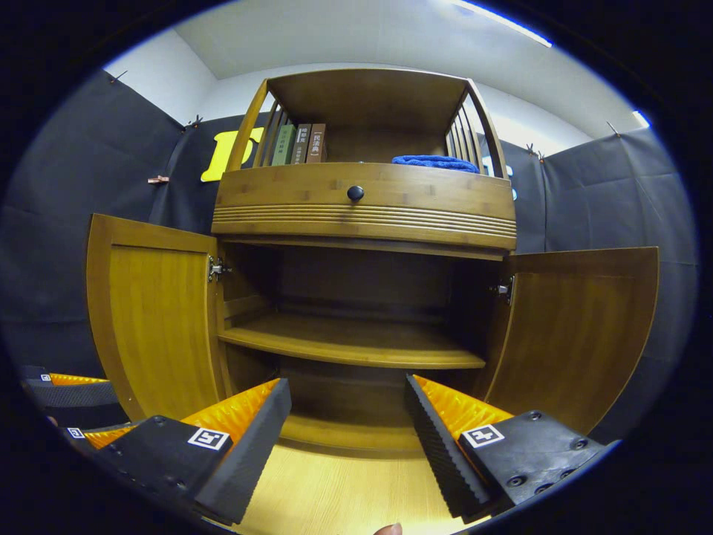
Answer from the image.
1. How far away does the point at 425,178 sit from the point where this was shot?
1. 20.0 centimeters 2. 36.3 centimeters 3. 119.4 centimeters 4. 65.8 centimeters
2.
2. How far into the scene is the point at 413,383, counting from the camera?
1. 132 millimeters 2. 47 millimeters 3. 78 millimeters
1.
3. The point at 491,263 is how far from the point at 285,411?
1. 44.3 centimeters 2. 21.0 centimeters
1.
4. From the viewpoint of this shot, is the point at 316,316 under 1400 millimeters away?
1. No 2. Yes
2.
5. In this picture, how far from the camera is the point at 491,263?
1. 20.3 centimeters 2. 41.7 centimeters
2.
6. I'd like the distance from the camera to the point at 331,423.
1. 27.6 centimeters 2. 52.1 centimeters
2.
